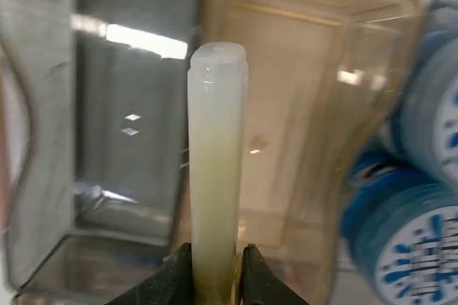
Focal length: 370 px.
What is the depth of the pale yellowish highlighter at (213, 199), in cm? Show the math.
True size ≈ 1.4 cm
Edges: (190, 199), (239, 199)
Size in the image = 239 - 190 = 49 px
Depth = focal length · true size / size in the image = 370 · 1.4 / 49 = 10.6 cm
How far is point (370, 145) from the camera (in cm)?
19.5
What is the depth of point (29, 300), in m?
0.20
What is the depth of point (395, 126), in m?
0.16
